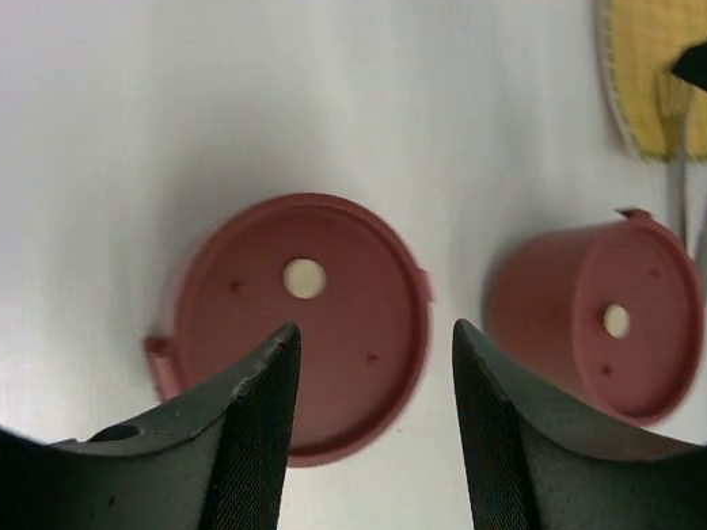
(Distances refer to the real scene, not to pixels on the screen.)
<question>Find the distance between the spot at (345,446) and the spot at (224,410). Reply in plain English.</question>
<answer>Looks like 21.5 centimeters.</answer>
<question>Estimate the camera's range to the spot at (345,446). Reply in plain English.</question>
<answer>Somewhere near 28.7 centimeters.</answer>
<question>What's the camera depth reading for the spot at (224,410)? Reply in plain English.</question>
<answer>Looks like 8.6 centimeters.</answer>
